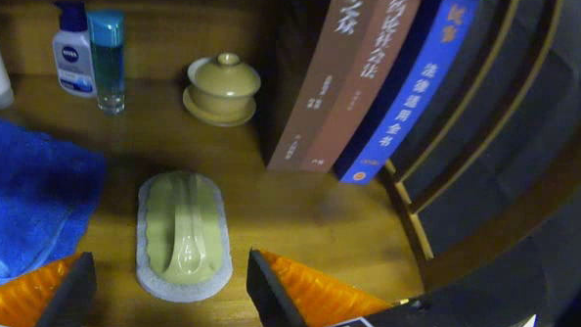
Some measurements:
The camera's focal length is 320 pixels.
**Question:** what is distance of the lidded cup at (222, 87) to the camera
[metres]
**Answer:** ~0.322 m

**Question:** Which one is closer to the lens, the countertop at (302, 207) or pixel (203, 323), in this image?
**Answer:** pixel (203, 323)

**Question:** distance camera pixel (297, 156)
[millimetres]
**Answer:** ~335 mm

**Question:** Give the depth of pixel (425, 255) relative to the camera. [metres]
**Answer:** ~0.310 m

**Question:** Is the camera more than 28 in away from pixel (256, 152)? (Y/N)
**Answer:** N

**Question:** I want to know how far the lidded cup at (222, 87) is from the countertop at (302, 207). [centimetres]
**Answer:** ~16.4 cm

